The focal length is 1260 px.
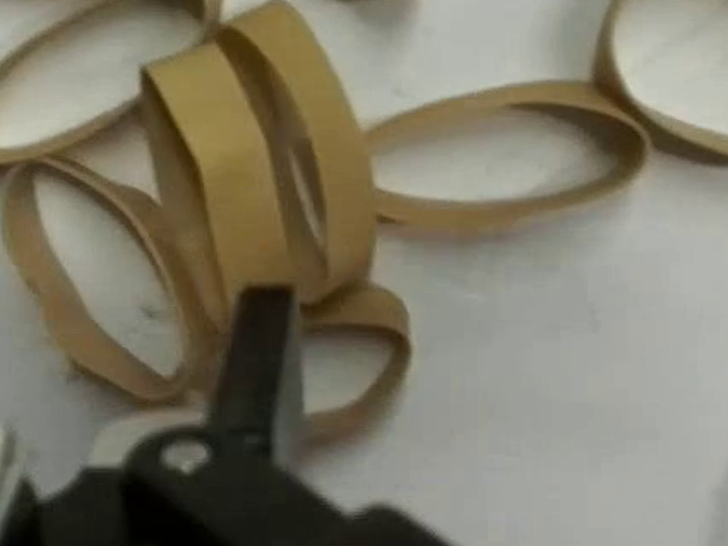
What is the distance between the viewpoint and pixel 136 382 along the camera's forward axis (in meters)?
0.24

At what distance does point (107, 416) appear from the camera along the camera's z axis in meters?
0.26

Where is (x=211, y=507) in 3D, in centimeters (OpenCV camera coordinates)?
(-1.2, 1.9, 10.5)

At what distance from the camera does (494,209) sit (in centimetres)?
23.3

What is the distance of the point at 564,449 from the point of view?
9.85 inches

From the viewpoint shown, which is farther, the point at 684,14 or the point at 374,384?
the point at 374,384

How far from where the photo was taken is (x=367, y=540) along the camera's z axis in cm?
9.5

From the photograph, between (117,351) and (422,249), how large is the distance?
6.3 cm

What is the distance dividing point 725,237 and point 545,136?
3.9 centimetres

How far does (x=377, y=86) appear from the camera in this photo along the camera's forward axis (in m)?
0.23

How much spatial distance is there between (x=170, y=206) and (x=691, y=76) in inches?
3.84

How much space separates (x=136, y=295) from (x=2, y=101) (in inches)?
1.77

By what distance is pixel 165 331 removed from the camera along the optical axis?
0.25 m

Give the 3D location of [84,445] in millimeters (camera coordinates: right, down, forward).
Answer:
(-57, 35, 264)

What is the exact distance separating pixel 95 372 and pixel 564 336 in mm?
89

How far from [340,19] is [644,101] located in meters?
0.06

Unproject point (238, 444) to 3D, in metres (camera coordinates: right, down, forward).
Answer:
(-0.011, 0.016, 0.116)

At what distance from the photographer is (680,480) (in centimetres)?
24.9

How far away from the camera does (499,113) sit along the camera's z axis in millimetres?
229
